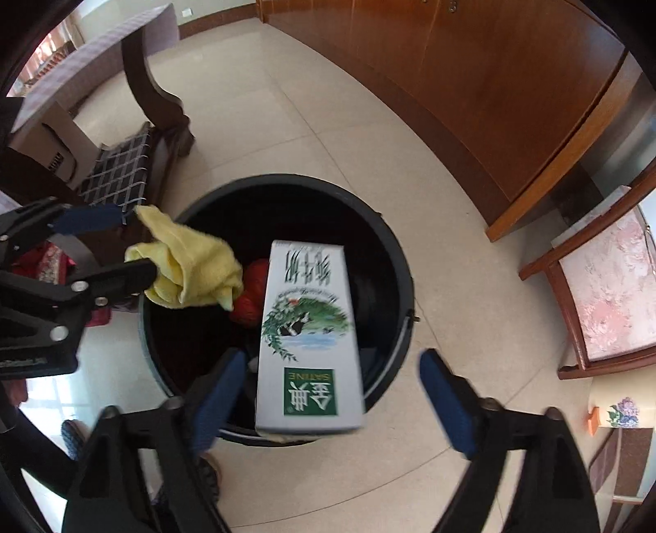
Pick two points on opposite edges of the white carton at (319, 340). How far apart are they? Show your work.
Actual size ≈ 5.7 cm
Edge pixels: (261, 337), (356, 342)
Size in the image = √((356 − 261)² + (342 − 337)²) = 95 px
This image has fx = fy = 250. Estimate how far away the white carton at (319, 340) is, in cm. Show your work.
Distance = focal length × actual size / size in the image = 250 × 5.7 / 95 = 15.0 cm
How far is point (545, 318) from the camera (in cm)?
44.4
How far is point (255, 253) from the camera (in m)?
0.34
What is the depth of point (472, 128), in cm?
40.6
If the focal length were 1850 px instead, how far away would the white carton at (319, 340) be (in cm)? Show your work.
Distance = focal length × actual size / size in the image = 1850 × 5.7 / 95 = 111.0 cm
